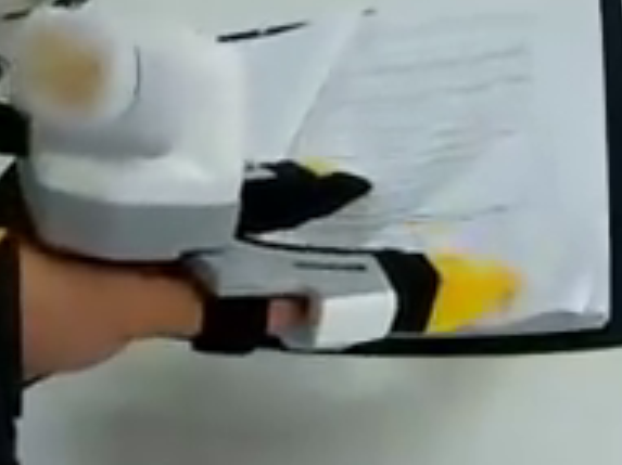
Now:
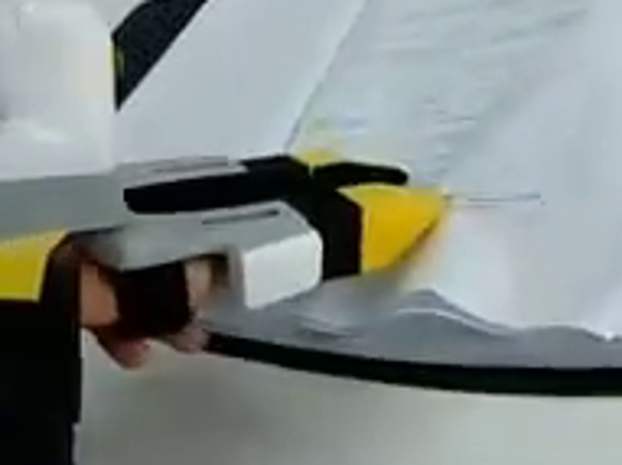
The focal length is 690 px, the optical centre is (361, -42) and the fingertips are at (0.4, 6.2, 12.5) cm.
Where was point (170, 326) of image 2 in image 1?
[243, 344]
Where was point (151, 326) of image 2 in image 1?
[222, 342]
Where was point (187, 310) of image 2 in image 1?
[265, 333]
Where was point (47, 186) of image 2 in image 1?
[184, 212]
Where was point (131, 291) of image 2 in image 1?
[219, 308]
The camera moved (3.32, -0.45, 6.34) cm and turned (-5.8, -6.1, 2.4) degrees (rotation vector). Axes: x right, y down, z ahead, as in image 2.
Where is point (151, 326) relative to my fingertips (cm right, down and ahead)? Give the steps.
In image 1: (222, 342)
Lens distortion: too large to triangulate
Depth: about 17.5 cm
Right of the camera: about -6.2 cm
Down from the camera: about 10.8 cm
Offset = (right, down, depth) - fingertips = (-6.2, 10.8, 17.5) - (0.4, 6.2, 12.5) = (-6.6, 4.6, 5.0) cm
Between the fingers? no
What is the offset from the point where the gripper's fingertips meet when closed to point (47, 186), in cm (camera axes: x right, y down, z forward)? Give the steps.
In image 1: (184, 212)
Lens distortion: too large to triangulate
Depth: about 15.8 cm
Right of the camera: about -8.1 cm
Down from the camera: about 5.9 cm
Offset = (right, down, depth) - fingertips = (-8.1, 5.9, 15.8) - (0.4, 6.2, 12.5) = (-8.5, -0.3, 3.3) cm
Between the fingers? no
